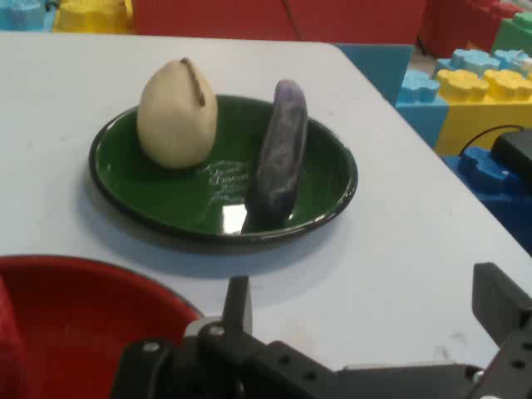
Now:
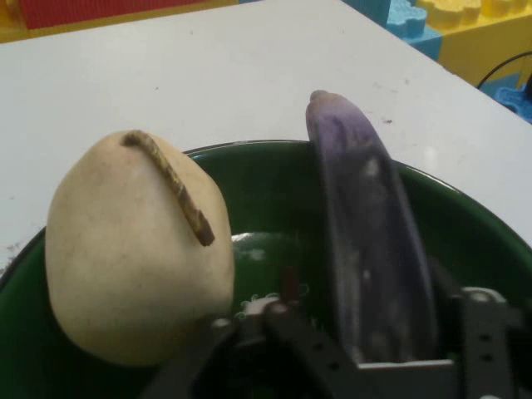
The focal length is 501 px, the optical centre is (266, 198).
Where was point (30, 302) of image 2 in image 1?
[125, 129]
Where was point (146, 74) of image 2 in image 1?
[203, 66]
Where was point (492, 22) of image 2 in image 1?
[497, 103]
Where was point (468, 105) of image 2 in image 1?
[384, 116]
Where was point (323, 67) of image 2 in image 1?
[309, 82]
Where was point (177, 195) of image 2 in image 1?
[195, 84]
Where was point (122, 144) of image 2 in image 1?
[179, 62]
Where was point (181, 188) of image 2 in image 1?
[197, 82]
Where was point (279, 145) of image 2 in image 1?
[257, 101]
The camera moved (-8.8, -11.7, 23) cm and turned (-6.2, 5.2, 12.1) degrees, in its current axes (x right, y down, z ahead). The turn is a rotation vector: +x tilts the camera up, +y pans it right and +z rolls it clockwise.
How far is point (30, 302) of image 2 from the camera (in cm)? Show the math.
Same point in image 1: (125, 129)
Lens distortion: small
With the camera's turn undone = (125, 129) rotated by (6.2, -5.2, -12.1) degrees = (54, 108)
Parallax in y = 108 - 302 = -194 px
Pixels from centre = 108 - 198 = -90 px
Depth = (focal length * move down - pixels from centre * move ahead) / parallax = (501 * (-11.7) - (-90) * 23) / (-194) = (-5861.7 - (-2070)) / (-194) = -3791.7 / (-194) = 19.5 cm
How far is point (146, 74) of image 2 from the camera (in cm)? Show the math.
Same point in image 1: (203, 66)
Lens distortion: small
With the camera's turn undone = (203, 66) rotated by (6.2, -5.2, -12.1) degrees = (120, 26)
Parallax in y = 26 - 74 = -48 px
Pixels from centre = 26 - 198 = -172 px
Depth = (focal length * move down - pixels from centre * move ahead) / parallax = (501 * (-11.7) - (-172) * 23) / (-48) = (-5861.7 - (-3956)) / (-48) = -1905.7 / (-48) = 39.7 cm
